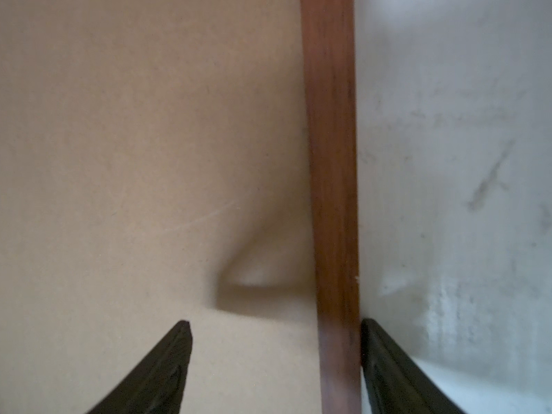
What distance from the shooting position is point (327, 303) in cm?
9.0

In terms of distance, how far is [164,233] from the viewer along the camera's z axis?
115 millimetres

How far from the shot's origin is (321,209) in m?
0.084

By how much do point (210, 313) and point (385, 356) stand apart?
0.081m

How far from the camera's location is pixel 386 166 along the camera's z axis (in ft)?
0.270

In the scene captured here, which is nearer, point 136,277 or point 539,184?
point 539,184

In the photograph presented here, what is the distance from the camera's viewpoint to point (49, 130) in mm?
122

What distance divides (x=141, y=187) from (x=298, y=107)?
0.269 feet

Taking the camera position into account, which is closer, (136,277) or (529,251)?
(529,251)

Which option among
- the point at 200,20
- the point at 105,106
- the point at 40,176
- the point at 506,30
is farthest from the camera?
the point at 40,176

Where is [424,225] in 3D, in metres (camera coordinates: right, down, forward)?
(0.053, 0.006, 0.083)

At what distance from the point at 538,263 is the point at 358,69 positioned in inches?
3.25

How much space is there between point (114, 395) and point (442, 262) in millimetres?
108

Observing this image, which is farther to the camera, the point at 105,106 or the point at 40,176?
the point at 40,176

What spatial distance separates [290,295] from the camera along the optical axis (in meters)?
0.104

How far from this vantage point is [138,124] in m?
0.104

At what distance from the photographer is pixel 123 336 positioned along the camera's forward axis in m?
0.140

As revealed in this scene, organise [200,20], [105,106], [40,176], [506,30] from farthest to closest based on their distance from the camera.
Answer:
[40,176] → [105,106] → [200,20] → [506,30]

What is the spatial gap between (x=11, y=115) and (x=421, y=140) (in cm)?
20.7

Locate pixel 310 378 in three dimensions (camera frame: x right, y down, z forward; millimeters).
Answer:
(16, 75, 110)

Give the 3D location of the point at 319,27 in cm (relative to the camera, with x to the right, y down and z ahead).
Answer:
(1.4, -5.5, 7.5)

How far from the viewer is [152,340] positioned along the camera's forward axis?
13.5 centimetres

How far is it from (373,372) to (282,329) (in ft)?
0.129
